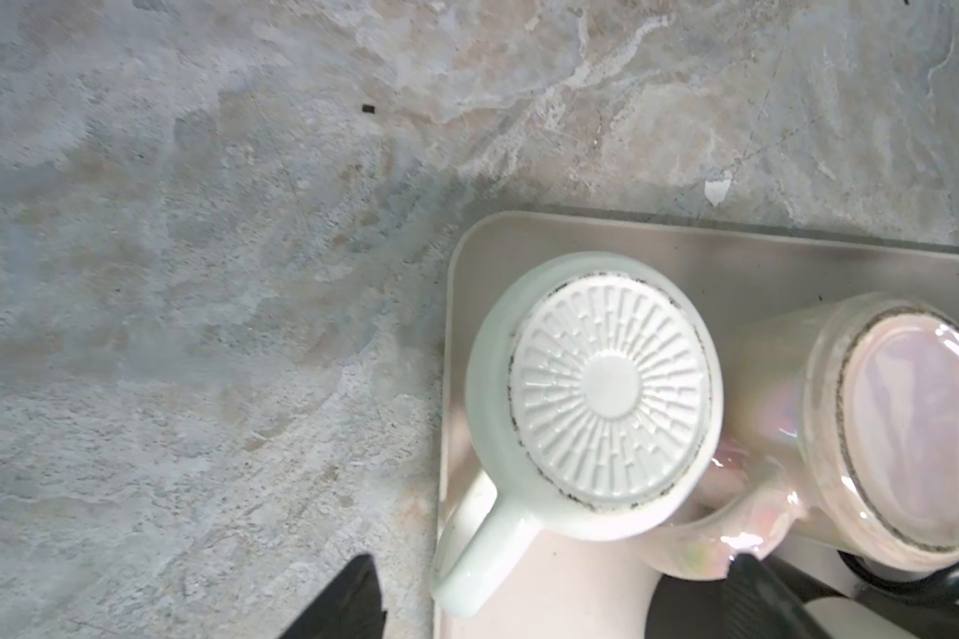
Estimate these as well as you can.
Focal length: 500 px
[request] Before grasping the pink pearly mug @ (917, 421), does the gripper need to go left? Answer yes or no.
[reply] No
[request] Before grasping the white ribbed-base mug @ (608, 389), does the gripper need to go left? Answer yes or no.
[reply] No
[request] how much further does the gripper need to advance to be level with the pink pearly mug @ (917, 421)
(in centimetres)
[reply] 6.9 centimetres
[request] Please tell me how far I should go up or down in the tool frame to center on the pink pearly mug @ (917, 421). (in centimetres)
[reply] Down by 2.5 centimetres
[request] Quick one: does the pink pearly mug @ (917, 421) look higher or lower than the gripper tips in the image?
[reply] Higher
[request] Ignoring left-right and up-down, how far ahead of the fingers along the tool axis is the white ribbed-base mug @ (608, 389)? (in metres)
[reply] 0.073 metres
